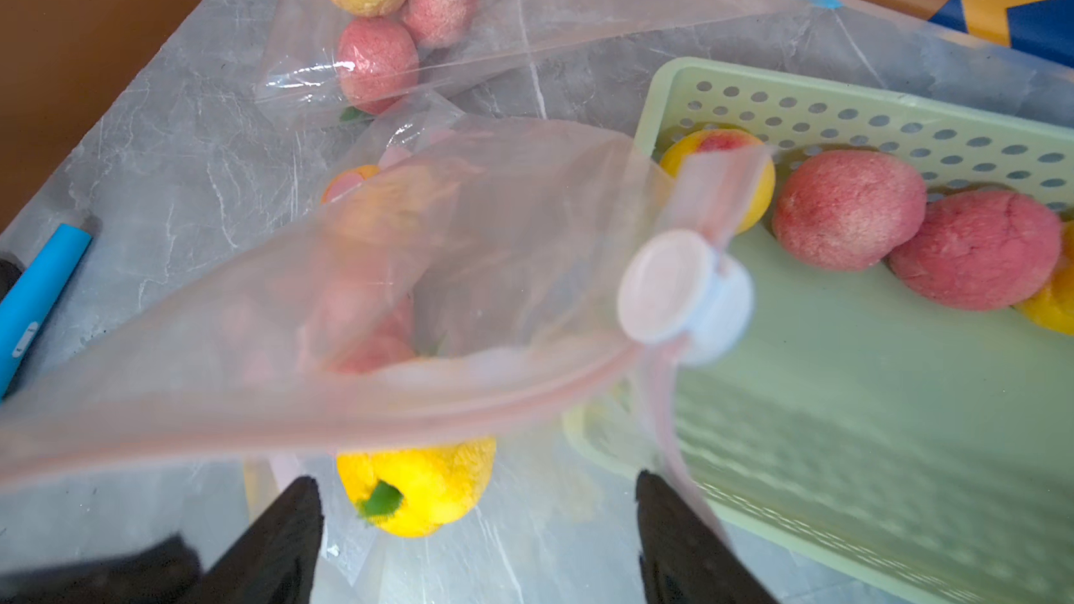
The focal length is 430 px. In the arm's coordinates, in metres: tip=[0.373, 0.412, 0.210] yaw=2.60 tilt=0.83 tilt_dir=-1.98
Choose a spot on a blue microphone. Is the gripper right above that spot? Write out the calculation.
Blue microphone: pixel (8, 317)
Where the gripper would land: (522, 452)
Offset right in the image ≈ -0.375 m
Offset up in the image ≈ 0.082 m
Image right, in the arm's axes = (cos(yaw), sin(yaw)) = (cos(2.60), sin(2.60)) = (-0.857, 0.516)
Image up, in the arm's axes = (-sin(yaw), cos(yaw)) = (-0.516, -0.857)
Move = offset right · image right + offset up · image up = -0.375 · (-0.857, 0.516) + 0.082 · (-0.516, -0.857) = (0.279, -0.264) m
Goal = tip + move = (0.373, 0.412) + (0.279, -0.264) = (0.652, 0.148) m
Length of the move = √(0.279² + (-0.264)²) = 0.384 m
Lined up (within 0.02 m)? 0.384 ≥ 0.02, so no
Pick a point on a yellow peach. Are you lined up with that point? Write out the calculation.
Yellow peach: pixel (416, 492)
Where the gripper would land: (522, 452)
Offset right in the image ≈ -0.031 m
Offset up in the image ≈ -0.006 m
Image right, in the arm's axes = (cos(yaw), sin(yaw)) = (cos(2.60), sin(2.60)) = (-0.857, 0.516)
Image up, in the arm's axes = (-sin(yaw), cos(yaw)) = (-0.516, -0.857)
Move = offset right · image right + offset up · image up = -0.031 · (-0.857, 0.516) + (-0.006) · (-0.516, -0.857) = (0.030, -0.011) m
Goal = tip + move = (0.373, 0.412) + (0.030, -0.011) = (0.403, 0.401) m
Length of the move = √(0.030² + (-0.011)²) = 0.032 m
Lined up (within 0.02 m)? 0.032 ≥ 0.02, so no
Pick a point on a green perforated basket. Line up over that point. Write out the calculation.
Green perforated basket: pixel (876, 410)
Where the gripper would land: (522, 452)
Offset right in the image ≈ 0.203 m
Offset up in the image ≈ 0.023 m
Image right, in the arm's axes = (cos(yaw), sin(yaw)) = (cos(2.60), sin(2.60)) = (-0.857, 0.516)
Image up, in the arm's axes = (-sin(yaw), cos(yaw)) = (-0.516, -0.857)
Move = offset right · image right + offset up · image up = 0.203 · (-0.857, 0.516) + 0.023 · (-0.516, -0.857) = (-0.186, 0.085) m
Goal = tip + move = (0.373, 0.412) + (-0.186, 0.085) = (0.187, 0.497) m
Length of the move = √((-0.186)² + 0.085²) = 0.205 m
Lined up to begin with (within 0.02 m)? 0.205 ≥ 0.02, so no
